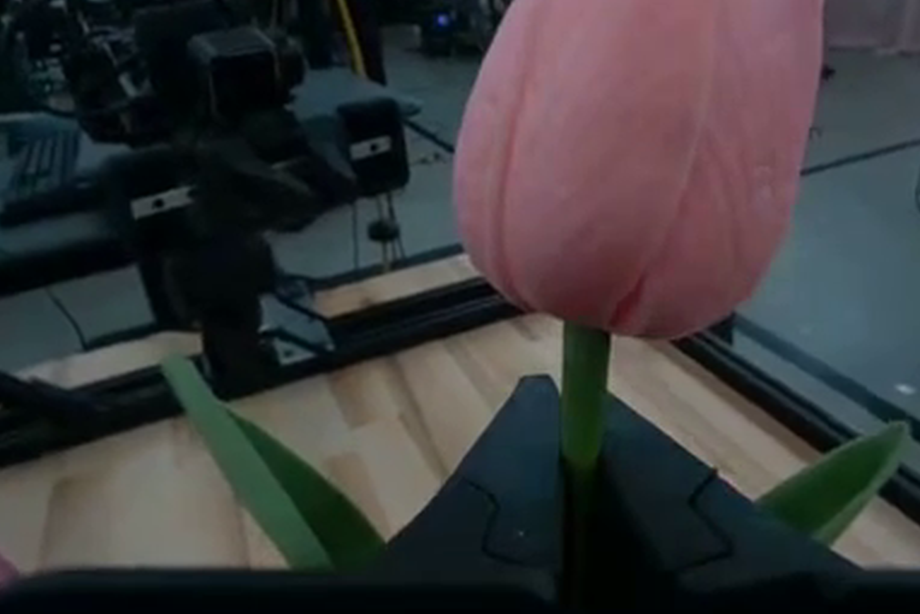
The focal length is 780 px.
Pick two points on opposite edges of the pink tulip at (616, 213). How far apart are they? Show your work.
True size ≈ 3.6 cm
Opposite edges: (454, 179), (777, 248)
Apparent size = sqrt((777 - 454)^2 + (248 - 179)^2) = 330 px
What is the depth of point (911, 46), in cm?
501.3
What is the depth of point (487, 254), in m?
0.087
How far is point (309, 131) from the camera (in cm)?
47.3
